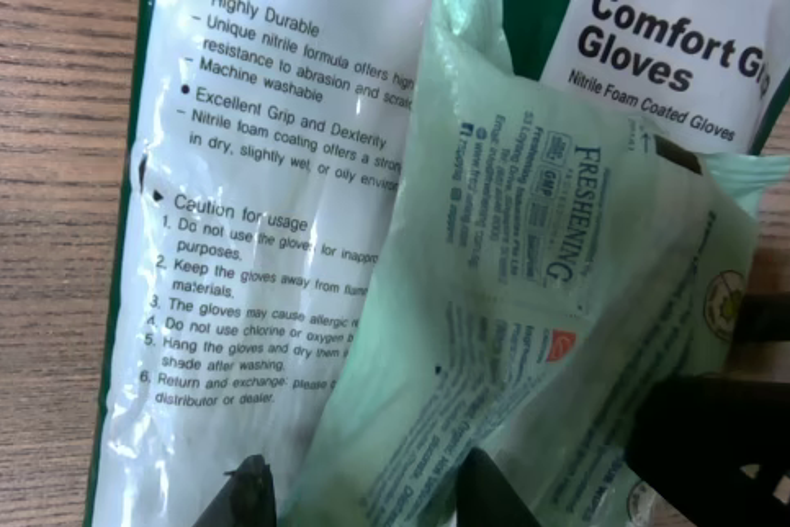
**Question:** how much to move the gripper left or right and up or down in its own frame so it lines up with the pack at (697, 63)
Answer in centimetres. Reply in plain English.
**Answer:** The alignment correction needed for the pack at (697, 63) in the tool frame is 6.6 cm to the right and 6.8 cm up.

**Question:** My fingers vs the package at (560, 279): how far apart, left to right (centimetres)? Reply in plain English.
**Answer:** With respect to the gripper tips, the lateral displacement of the package at (560, 279) is 2.9 cm to the right.

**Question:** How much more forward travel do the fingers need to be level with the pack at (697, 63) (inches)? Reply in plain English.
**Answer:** Depth-wise, along the approach, the pack at (697, 63) lies in front of the fingers by 1.9 in.

